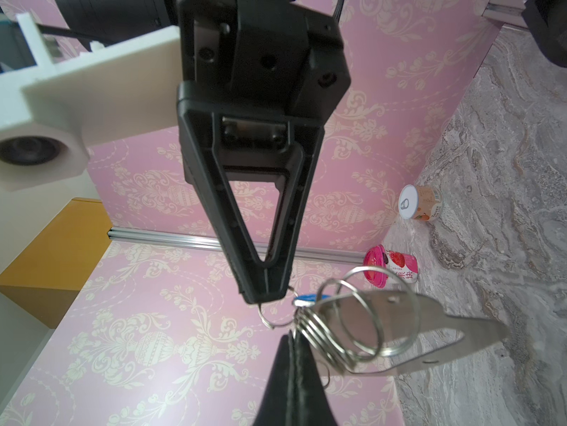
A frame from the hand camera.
How long would a straight line from pixel 505,289 to pixel 177,29 be?
A. 74.1 centimeters B. 49.5 centimeters
B
Which would the camera see as farther away: pixel 237,156 or pixel 526,155?
A. pixel 237,156 B. pixel 526,155
B
Report the depth difference of pixel 505,289 with respect to pixel 177,29.
A. 25.1 centimeters B. 14.7 centimeters
A
Judging from the image, how far is pixel 542,273 from pixel 526,155?
A. 27.0 centimeters B. 15.9 centimeters
B
What's the z-distance of pixel 337,53 from the camera?
A. 19.9 centimeters B. 9.4 centimeters
B
Of pixel 542,273 and pixel 224,227, which lies nearer to the camera?
A. pixel 224,227 B. pixel 542,273
A
What is the distance between pixel 337,53 and pixel 237,156, measured point to point?
A. 9.3 centimeters B. 5.7 centimeters C. 14.9 centimeters
B
